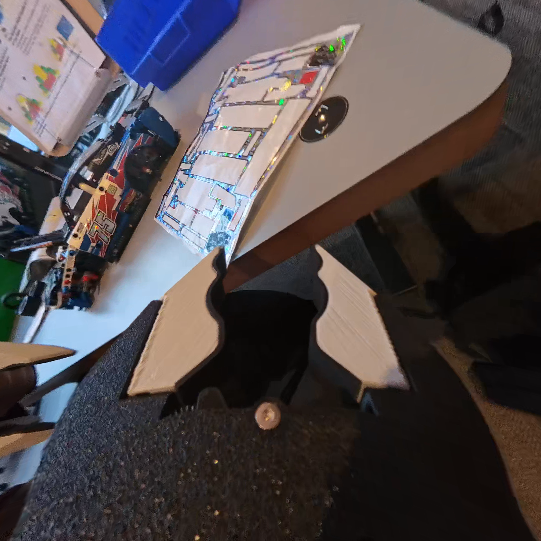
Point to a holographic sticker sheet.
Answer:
[243, 152]

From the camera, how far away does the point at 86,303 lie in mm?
298

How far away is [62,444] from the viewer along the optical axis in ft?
0.16

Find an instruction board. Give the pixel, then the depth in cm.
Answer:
(44,73), 49.0 cm

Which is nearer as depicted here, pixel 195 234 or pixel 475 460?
pixel 475 460

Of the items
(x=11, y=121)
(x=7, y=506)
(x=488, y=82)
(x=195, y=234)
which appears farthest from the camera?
(x=11, y=121)

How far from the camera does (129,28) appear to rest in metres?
0.39

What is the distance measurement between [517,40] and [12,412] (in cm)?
143.9

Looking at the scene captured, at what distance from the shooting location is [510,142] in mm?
646

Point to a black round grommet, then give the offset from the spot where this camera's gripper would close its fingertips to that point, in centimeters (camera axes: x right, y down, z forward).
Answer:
(323, 118), offset (3.6, -8.7, -0.1)

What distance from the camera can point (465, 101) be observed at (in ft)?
0.33

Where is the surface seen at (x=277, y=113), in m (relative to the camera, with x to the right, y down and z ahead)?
(0.006, -0.126, 0.182)

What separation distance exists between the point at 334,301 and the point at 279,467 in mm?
59

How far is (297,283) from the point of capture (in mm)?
876

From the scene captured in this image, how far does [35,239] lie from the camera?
0.29 m

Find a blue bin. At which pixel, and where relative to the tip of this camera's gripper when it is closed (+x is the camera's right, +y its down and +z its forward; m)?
[166,38], offset (-0.146, -0.314, 0.168)

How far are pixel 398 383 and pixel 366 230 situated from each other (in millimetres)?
804

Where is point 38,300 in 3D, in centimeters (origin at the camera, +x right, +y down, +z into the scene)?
(-50.6, 6.5, 49.4)

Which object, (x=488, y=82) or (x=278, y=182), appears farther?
(x=278, y=182)

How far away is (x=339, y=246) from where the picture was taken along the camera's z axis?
34.26 inches

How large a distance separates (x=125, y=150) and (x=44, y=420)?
384 millimetres
